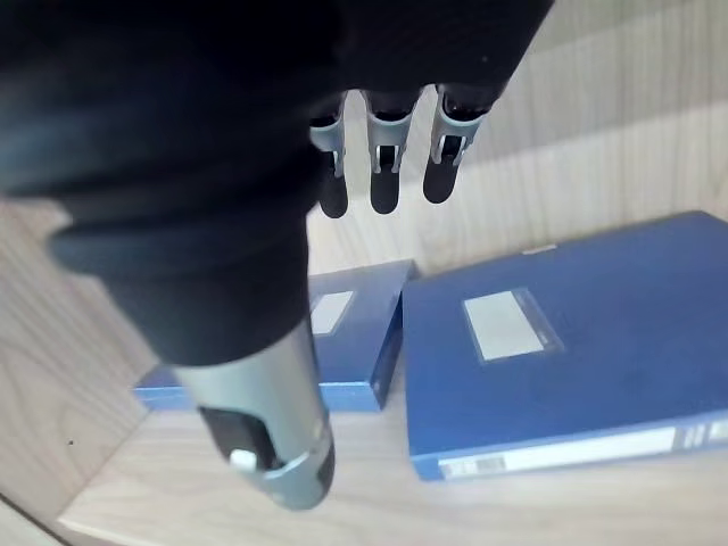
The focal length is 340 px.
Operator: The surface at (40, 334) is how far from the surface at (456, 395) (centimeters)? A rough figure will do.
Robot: That's roughly 39 centimeters.
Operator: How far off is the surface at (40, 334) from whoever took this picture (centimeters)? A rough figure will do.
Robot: Roughly 34 centimeters from the viewpoint.
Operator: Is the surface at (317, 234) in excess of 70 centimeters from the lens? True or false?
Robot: false
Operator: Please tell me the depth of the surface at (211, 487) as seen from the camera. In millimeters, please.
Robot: I'd estimate 301 millimeters.
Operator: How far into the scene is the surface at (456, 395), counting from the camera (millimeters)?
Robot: Its depth is about 237 millimeters.
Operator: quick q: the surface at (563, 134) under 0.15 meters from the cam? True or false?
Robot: false
